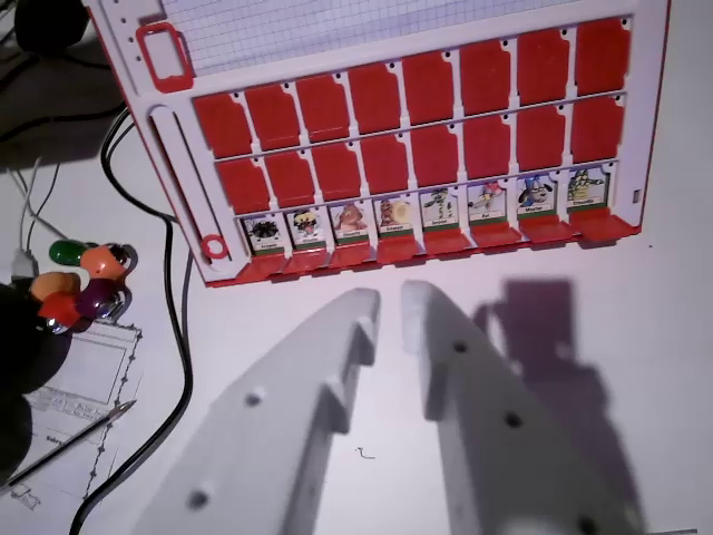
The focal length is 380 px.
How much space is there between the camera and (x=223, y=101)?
9.02 inches

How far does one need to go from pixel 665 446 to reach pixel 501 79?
0.232 meters

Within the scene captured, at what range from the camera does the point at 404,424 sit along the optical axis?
0.249 m

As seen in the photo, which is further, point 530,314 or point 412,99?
point 530,314

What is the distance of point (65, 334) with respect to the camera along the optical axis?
0.304 m

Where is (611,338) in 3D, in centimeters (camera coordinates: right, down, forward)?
(16.0, 5.4, 24.6)

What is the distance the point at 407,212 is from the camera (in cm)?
26.4

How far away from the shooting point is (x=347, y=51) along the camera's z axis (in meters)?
0.215

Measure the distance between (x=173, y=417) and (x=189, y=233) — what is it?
0.129 metres

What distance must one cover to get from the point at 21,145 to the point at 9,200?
5.9 centimetres

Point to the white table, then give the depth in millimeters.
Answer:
[670, 334], 241 millimeters

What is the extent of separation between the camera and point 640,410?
0.231 meters

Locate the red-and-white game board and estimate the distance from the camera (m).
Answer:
[145,78], 0.225 m

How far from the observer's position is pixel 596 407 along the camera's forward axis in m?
0.235

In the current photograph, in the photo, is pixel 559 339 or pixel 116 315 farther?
pixel 116 315

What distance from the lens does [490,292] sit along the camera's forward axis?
0.266 metres

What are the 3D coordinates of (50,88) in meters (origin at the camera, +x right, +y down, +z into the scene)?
(-0.312, -0.168, 0.391)

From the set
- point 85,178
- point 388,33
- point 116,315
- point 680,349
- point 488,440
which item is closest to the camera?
point 488,440

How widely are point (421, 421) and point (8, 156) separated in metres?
0.448
